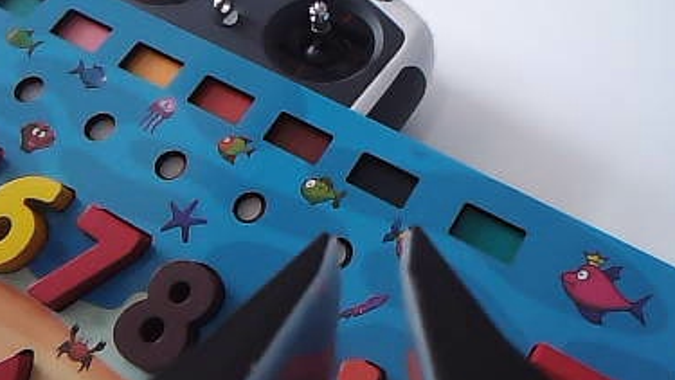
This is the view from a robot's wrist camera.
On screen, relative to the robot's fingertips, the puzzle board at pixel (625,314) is lower.
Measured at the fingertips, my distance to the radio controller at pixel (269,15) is 256 millimetres.
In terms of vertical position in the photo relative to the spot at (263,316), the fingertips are further up.
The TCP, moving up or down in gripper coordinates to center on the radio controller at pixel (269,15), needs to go 38 millimetres down.
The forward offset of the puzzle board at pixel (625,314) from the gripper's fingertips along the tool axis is 110 millimetres.
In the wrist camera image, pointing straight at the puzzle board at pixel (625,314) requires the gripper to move down.
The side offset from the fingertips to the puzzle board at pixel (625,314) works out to 79 millimetres to the right.
